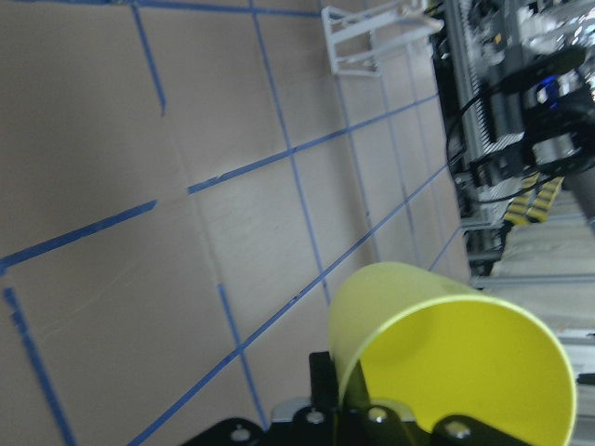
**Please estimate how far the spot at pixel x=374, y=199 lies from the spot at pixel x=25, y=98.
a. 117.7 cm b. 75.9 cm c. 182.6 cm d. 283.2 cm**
b

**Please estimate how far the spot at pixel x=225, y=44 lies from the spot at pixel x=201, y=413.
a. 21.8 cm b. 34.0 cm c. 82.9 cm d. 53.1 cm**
d

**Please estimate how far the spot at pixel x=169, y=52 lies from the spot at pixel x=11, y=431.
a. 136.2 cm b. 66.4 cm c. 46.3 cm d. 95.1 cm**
c

